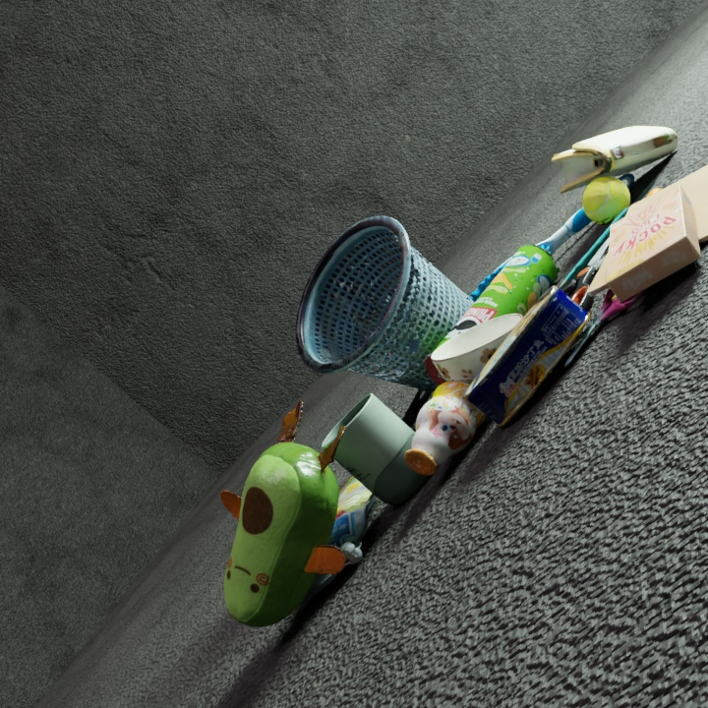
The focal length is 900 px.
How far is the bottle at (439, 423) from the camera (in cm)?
95.3
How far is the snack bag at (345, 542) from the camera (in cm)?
102.7
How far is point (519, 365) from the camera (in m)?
0.89
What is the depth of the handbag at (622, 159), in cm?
126.5
